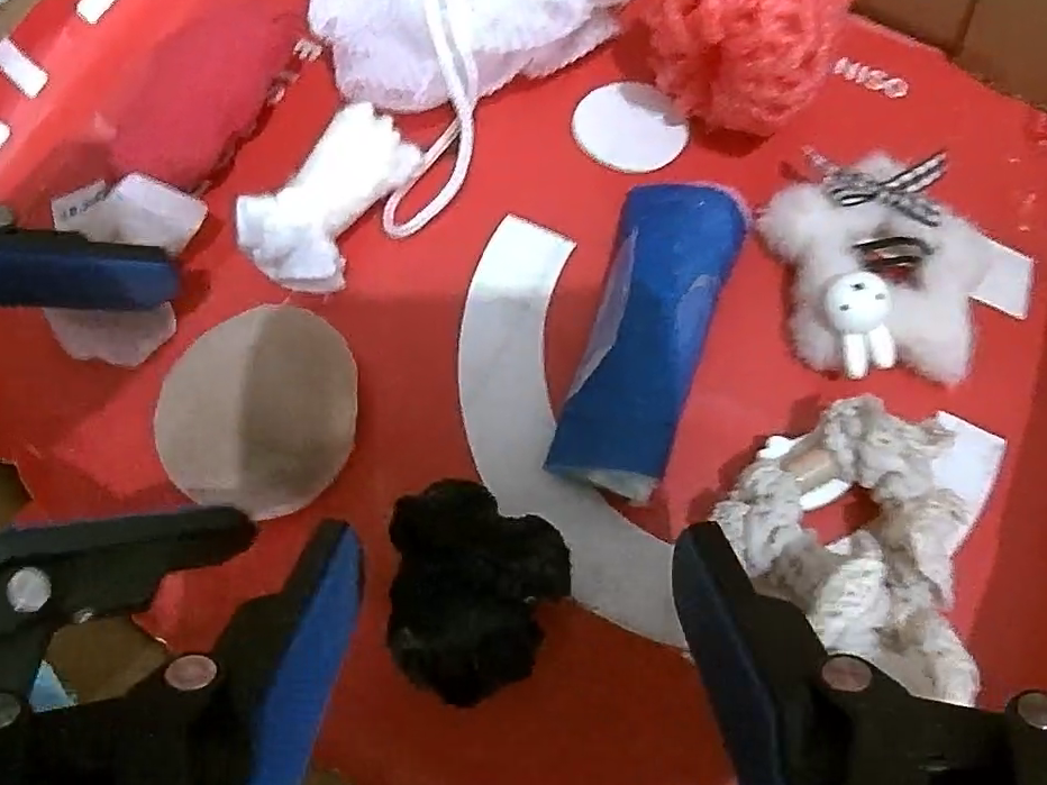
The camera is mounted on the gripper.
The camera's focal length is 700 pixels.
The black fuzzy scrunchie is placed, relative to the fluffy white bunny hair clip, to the left in this shot.
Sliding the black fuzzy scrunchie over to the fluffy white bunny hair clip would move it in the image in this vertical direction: up.
